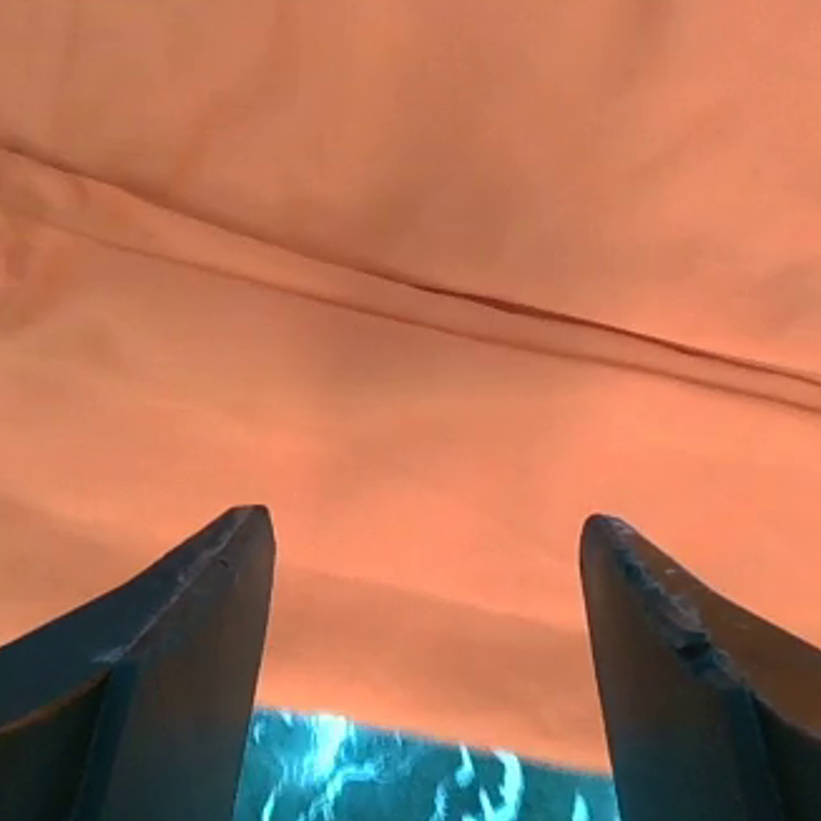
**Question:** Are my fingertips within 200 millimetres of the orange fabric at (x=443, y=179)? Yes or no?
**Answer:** Yes.

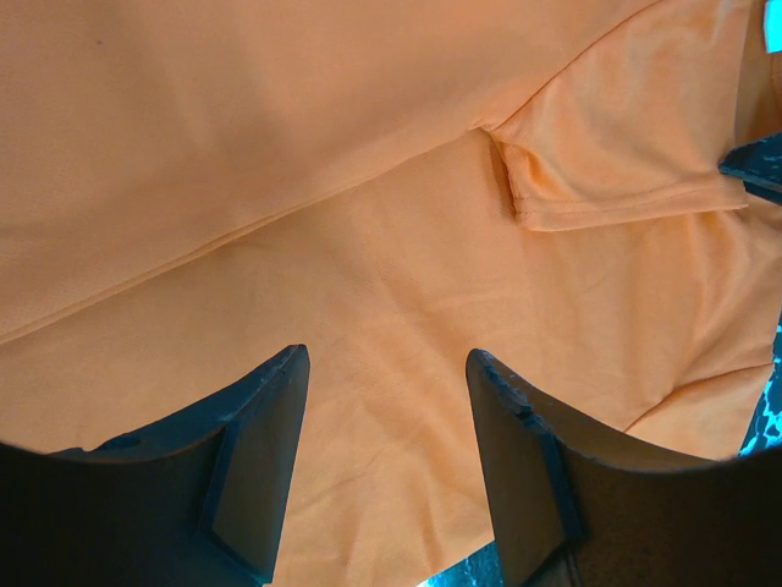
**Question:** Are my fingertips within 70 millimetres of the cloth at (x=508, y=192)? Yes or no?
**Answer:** No.

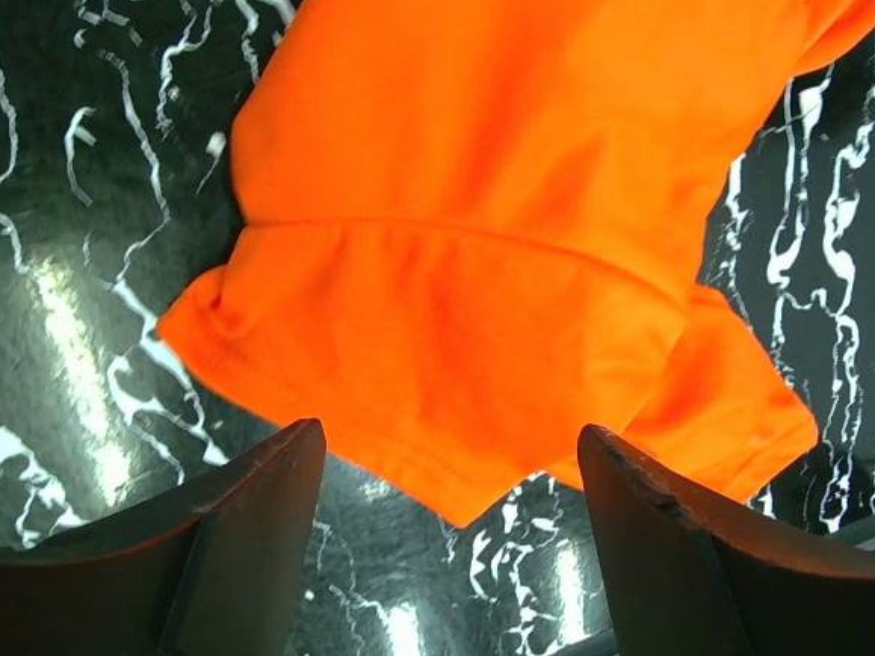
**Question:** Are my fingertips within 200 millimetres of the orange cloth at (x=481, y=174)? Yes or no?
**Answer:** Yes.

